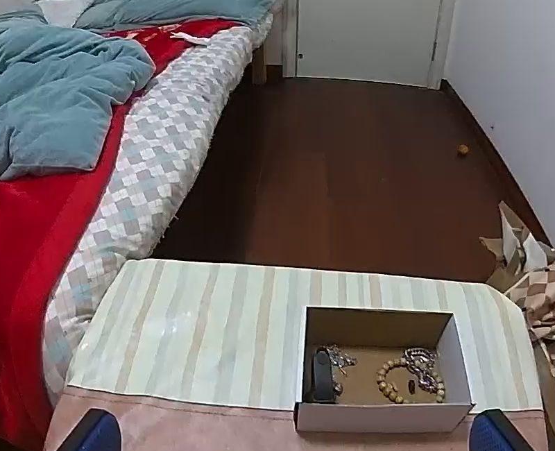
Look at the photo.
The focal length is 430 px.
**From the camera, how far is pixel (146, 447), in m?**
It's 0.397 m away.

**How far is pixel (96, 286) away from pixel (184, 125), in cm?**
About 49.2 cm apart.

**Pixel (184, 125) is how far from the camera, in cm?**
Looks like 94.0 cm.

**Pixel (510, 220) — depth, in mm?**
Pixel (510, 220) sits about 1038 mm away.

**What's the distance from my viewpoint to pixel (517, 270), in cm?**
About 93.6 cm from the camera.

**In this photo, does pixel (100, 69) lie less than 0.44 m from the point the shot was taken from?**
nope

